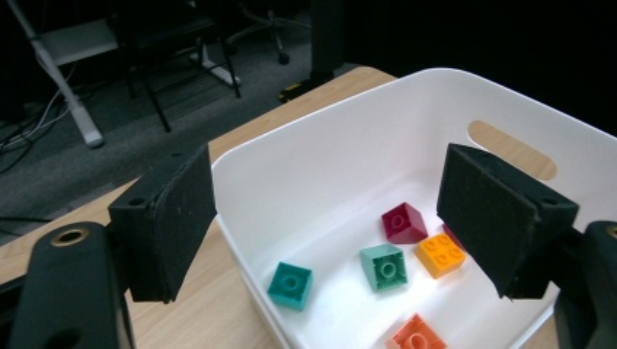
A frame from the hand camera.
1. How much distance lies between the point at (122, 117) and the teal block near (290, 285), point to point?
179.3 cm
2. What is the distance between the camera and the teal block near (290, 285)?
27.8 cm
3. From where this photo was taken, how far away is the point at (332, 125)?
26.3 cm
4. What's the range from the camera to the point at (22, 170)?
142.6 cm
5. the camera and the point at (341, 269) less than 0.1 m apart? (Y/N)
N
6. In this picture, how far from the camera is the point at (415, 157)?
36.6 cm
